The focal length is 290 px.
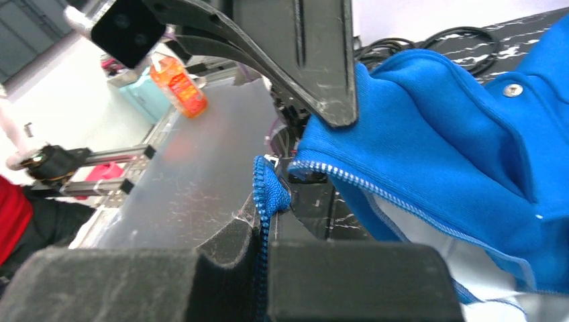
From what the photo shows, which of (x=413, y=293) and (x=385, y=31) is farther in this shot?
(x=385, y=31)

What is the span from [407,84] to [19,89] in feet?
7.658

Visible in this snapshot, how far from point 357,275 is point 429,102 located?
141 millimetres

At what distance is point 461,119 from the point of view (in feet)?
0.518

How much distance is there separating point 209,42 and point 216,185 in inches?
17.10

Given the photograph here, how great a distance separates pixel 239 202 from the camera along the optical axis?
0.518 meters

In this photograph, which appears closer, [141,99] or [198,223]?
[198,223]

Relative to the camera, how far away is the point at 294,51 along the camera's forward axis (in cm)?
13.5

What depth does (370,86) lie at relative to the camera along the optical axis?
13.5cm

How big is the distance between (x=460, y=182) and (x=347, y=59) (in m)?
0.090

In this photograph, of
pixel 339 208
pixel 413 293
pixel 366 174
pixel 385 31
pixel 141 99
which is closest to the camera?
pixel 413 293

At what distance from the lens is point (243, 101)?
2.434ft

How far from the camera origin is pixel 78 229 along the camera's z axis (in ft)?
2.511

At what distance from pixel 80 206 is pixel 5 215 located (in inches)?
6.09

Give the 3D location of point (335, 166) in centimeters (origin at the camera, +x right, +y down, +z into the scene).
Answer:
(2.1, 0.1, 12.4)

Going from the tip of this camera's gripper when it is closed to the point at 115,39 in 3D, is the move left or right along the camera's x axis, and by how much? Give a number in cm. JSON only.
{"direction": "left", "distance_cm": 9.6}

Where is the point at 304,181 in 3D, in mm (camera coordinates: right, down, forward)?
(32, 29, 484)

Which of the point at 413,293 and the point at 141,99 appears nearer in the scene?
the point at 413,293

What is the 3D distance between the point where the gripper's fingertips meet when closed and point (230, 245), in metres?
0.071

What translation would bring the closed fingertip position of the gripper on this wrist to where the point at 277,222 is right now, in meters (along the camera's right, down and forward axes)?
(0.005, 0.002, -0.050)

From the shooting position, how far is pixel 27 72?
5.802 ft

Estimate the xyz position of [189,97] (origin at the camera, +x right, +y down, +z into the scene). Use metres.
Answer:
(-0.247, -0.172, 0.750)

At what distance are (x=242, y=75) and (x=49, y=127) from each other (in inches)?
68.30

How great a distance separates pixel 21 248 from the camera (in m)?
0.739

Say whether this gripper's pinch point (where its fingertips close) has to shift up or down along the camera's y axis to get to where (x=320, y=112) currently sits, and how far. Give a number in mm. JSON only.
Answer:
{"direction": "up", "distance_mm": 41}

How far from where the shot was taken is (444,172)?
0.499 feet

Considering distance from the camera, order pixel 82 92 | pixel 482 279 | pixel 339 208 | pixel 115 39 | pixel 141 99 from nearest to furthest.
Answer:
pixel 115 39 < pixel 482 279 < pixel 339 208 < pixel 82 92 < pixel 141 99
